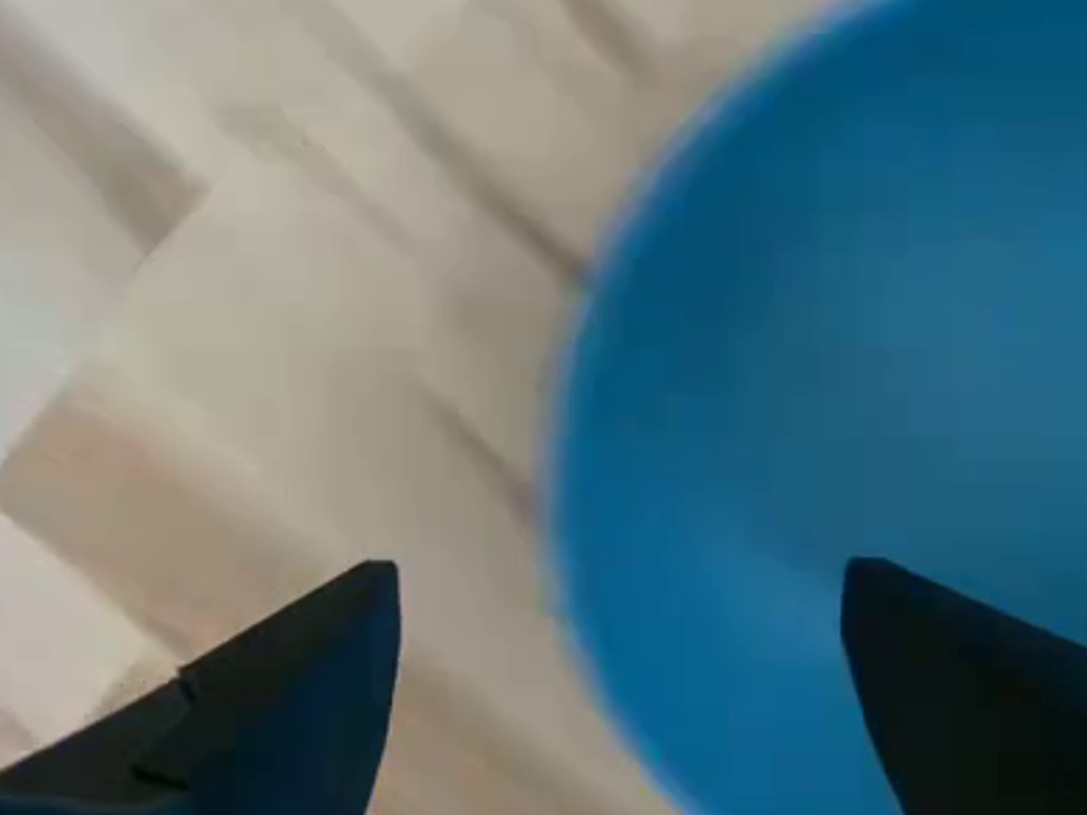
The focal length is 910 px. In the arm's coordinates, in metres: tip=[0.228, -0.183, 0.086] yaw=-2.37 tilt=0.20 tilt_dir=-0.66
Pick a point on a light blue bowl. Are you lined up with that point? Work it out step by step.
Light blue bowl: at (1012, 337)
Spot straight below the gripper: (619, 519)
Offset right in the picture ≈ 0.077 m
Offset up in the picture ≈ 0.029 m
Picture right, in the arm's axes = (cos(yaw), sin(yaw)) = (cos(-2.37), sin(-2.37)) = (-0.717, -0.697)
Picture up, in the arm's axes = (-sin(yaw), cos(yaw)) = (0.697, -0.717)
Move = offset right × picture right + offset up × picture up = 0.077 × (-0.717, -0.697) + 0.029 × (0.697, -0.717) = (-0.035, -0.074) m
New position = tip + move = (0.228, -0.183) + (-0.035, -0.074) = (0.193, -0.257) m
Length of the move = √((-0.035)² + (-0.074)²) = 0.082 m
Lined up (within 0.02 m)? 0.082 ≥ 0.02, so no
